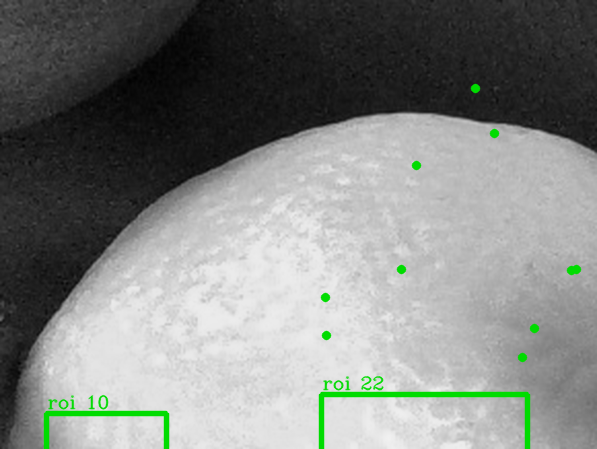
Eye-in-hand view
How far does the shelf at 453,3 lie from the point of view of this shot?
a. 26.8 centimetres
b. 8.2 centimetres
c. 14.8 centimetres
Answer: c.
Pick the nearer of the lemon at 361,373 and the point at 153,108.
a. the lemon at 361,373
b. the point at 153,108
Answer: a.
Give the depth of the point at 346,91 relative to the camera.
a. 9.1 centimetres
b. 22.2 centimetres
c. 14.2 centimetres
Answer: c.
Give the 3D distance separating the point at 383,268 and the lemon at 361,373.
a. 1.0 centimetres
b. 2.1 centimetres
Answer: a.
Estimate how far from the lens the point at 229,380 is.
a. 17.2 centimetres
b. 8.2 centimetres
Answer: b.
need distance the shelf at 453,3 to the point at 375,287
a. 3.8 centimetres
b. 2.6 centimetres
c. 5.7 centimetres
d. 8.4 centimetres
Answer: d.
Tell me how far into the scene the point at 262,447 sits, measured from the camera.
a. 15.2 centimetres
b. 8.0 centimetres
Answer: b.
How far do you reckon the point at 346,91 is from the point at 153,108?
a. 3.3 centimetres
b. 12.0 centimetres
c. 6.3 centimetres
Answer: a.
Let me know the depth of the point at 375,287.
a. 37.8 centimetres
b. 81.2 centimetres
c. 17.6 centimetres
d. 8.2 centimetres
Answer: d.
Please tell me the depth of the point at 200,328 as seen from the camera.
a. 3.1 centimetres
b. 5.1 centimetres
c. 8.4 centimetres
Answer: c.
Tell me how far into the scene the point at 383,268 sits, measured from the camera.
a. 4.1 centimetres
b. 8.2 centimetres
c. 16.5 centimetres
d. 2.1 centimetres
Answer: b.
